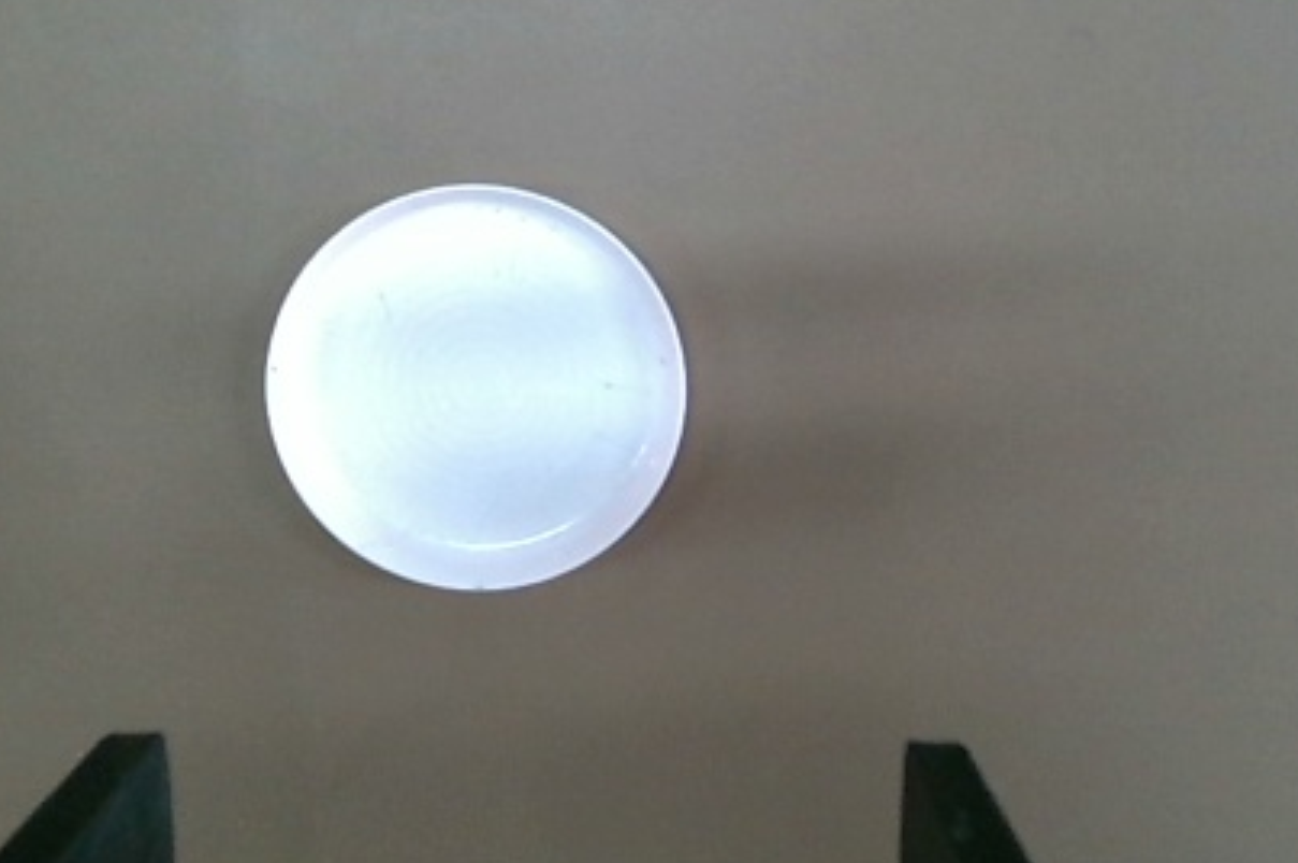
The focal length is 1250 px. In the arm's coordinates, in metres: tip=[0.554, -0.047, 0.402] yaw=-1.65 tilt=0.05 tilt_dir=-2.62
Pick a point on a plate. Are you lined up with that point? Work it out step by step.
Plate: at (478, 384)
Spot straight below the gripper: (574, 310)
Error right in the picture ≈ -0.043 m
Error up in the picture ≈ -0.034 m
Picture right, in the arm's axes = (cos(yaw), sin(yaw)) = (cos(-1.65), sin(-1.65)) = (-0.079, -0.997)
Picture up, in the arm's axes = (-sin(yaw), cos(yaw)) = (0.997, -0.079)
Move = error right × picture right + error up × picture up = -0.043 × (-0.079, -0.997) + (-0.034) × (0.997, -0.079) = (-0.031, 0.046) m
Goal = tip + move = (0.554, -0.047) + (-0.031, 0.046) = (0.523, -0.001) m
Length of the move = √((-0.031)² + 0.046²) = 0.055 m
Lined up (within 0.02 m)? 0.055 ≥ 0.02, so no
